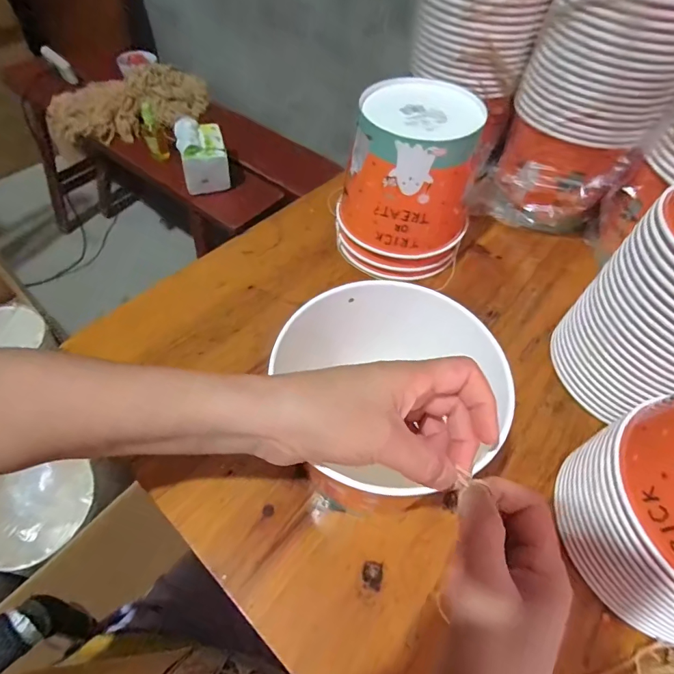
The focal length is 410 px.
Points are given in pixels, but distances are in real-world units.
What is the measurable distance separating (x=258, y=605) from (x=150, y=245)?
1.58 metres

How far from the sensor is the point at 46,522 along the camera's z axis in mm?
563

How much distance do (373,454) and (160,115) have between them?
3.597 ft

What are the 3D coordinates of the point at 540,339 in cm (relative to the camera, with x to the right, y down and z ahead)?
(23.2, 0.3, 47.2)

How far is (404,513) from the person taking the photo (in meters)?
0.36

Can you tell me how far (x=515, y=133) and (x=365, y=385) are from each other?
478mm

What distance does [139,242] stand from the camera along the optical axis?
158.4cm

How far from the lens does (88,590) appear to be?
1.807 feet

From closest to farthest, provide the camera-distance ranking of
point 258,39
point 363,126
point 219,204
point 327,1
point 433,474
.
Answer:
point 433,474 → point 363,126 → point 219,204 → point 327,1 → point 258,39

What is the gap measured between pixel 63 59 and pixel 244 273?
1.08 metres

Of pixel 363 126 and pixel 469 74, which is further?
pixel 469 74

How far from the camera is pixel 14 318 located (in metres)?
0.73

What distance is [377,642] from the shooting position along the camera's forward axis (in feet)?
1.00

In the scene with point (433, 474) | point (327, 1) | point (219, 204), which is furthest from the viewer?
point (327, 1)

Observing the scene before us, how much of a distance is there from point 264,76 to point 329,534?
1.38m

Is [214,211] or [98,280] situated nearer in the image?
[214,211]

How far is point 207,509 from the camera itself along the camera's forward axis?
0.35m

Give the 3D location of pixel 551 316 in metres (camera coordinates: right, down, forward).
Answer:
(0.256, -0.024, 0.492)

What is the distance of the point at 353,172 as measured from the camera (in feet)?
1.48

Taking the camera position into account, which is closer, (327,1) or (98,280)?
(327,1)

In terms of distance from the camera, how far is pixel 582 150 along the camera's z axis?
50.3 cm

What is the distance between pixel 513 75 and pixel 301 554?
580 mm

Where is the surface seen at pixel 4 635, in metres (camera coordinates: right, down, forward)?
(-0.277, 0.248, 0.344)
